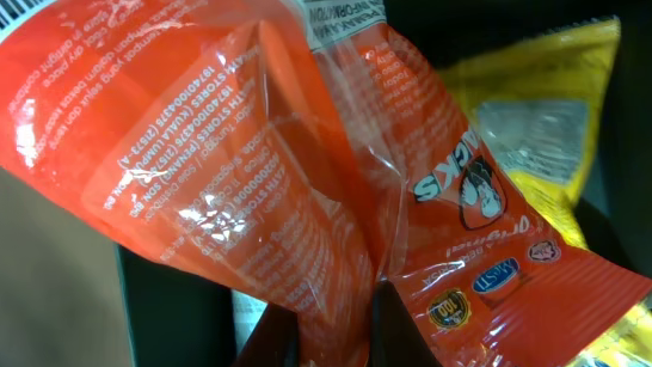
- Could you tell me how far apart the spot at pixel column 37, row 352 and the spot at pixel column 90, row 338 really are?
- 4.3 centimetres
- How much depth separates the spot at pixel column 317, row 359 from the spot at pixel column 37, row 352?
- 17.9 centimetres
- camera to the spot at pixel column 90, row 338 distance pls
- 24.5 centimetres
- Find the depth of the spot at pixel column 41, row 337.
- 25.3 centimetres
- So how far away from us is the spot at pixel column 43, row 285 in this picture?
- 25.1 centimetres
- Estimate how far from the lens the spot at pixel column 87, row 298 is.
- 24.4 centimetres
